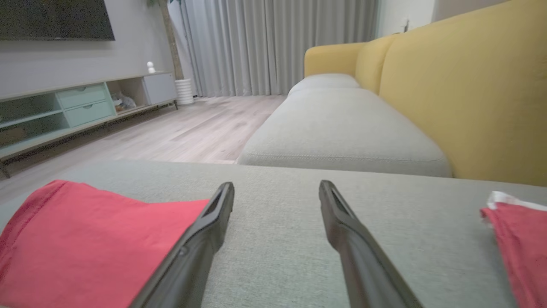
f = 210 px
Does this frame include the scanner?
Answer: No
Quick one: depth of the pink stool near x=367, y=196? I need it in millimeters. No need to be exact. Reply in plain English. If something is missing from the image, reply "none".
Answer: none
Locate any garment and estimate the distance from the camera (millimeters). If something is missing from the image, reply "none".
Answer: x=85, y=239, 191 millimetres
